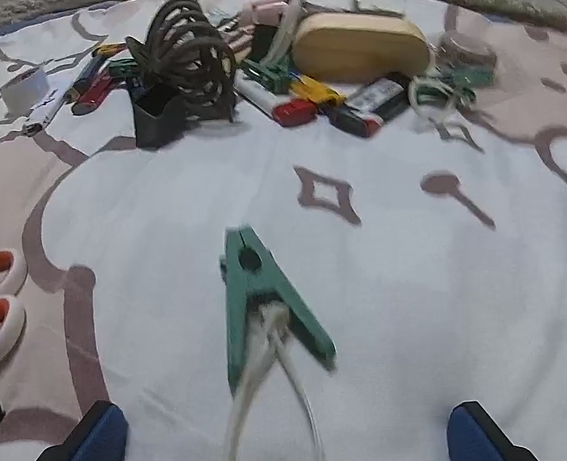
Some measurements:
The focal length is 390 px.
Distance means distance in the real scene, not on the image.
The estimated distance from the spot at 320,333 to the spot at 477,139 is 15.4 cm.
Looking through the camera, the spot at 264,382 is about 10.3 cm away.
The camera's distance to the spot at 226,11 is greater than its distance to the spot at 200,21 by 16.6 cm.
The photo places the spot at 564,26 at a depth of 43.7 cm.
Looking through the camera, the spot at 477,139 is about 19.5 cm away.
